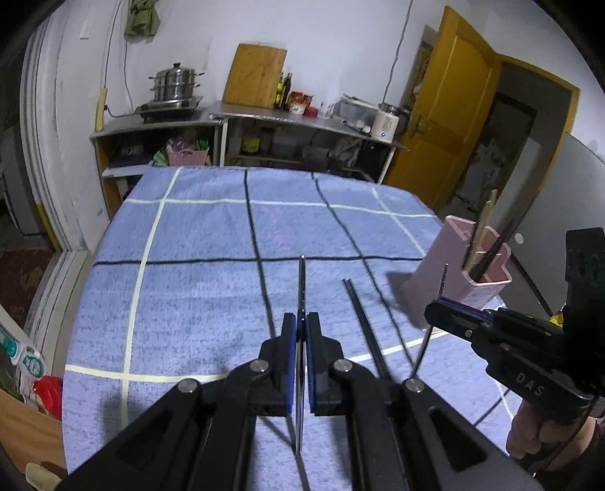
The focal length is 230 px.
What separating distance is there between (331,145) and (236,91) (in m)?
0.755

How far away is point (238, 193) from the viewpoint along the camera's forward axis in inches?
16.83

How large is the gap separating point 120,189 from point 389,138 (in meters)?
1.666

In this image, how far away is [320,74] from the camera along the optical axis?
3.903 feet

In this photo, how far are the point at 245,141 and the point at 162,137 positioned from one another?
53.3 centimetres

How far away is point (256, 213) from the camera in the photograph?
0.396 meters

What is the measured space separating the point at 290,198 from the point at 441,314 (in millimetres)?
375

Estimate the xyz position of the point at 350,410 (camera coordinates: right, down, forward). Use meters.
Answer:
(0.016, 0.048, 0.061)

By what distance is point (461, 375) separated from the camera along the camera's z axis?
23.9 cm

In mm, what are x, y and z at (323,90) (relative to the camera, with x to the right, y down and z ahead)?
(169, -1158, 1277)

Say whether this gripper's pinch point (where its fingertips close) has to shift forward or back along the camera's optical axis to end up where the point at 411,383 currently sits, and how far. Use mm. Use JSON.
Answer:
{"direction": "back", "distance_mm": 66}

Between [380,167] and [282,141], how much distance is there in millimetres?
675

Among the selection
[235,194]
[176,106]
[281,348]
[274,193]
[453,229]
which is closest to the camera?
[281,348]

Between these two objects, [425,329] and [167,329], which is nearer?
[167,329]

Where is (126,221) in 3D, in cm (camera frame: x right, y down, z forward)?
(-28.7, -6.2, 30.4)

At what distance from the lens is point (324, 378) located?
0.241 ft

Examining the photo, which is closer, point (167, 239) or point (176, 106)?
point (167, 239)

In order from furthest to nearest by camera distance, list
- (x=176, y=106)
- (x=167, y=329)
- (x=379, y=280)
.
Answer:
1. (x=176, y=106)
2. (x=379, y=280)
3. (x=167, y=329)

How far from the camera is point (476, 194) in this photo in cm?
296.4

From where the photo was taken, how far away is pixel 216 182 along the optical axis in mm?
439

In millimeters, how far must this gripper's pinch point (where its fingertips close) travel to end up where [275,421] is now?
128

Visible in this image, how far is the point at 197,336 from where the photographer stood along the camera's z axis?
219mm

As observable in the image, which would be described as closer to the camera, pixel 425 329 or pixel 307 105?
pixel 425 329

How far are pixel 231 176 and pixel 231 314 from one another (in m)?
0.332

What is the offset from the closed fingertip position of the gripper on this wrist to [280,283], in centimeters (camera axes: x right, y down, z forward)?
(-2.4, -0.4, 16.7)

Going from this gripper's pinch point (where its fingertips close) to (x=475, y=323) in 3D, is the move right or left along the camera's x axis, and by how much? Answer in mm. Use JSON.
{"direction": "right", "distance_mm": 115}

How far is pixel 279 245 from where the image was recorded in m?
0.348
